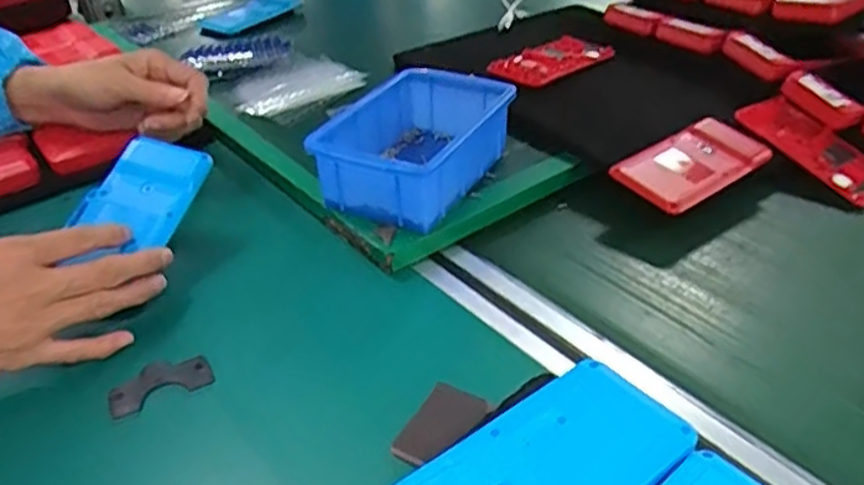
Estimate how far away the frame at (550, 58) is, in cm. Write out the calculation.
Edges: (486, 72), (614, 51)
Actual size ≈ 12.0 cm
Size in the image = sqrt((614 - 486)^2 + (72 - 51)^2) = 130 px
Focal length ≈ 740 px
Depth = focal length * actual size / size in the image = 740 * 12.0 / 130 = 68.3 cm
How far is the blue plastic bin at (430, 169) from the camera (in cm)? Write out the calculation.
Edges: (303, 147), (505, 147)
Actual size ≈ 14.6 cm
Size in the image = 505 - 303 = 202 px
Depth = focal length * actual size / size in the image = 740 * 14.6 / 202 = 53.5 cm
